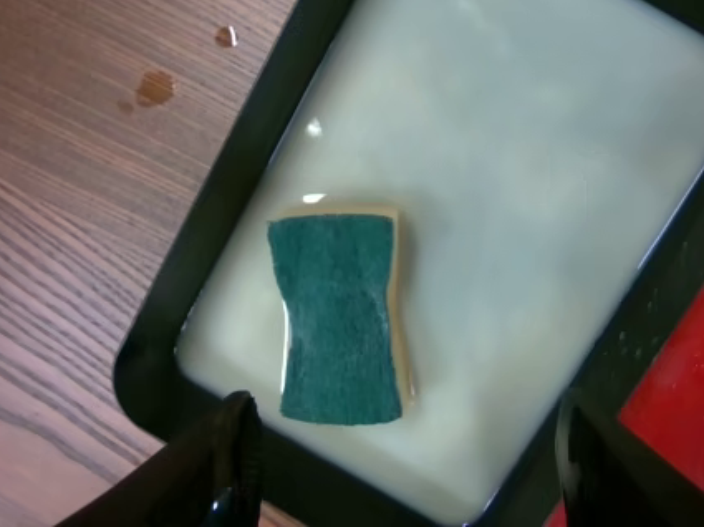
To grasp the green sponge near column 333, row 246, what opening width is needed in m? About 0.047 m.
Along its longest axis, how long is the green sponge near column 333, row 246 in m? I'd put the green sponge near column 333, row 246 at 0.091 m.
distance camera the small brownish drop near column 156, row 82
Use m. It's roughly 0.251 m from the lens.
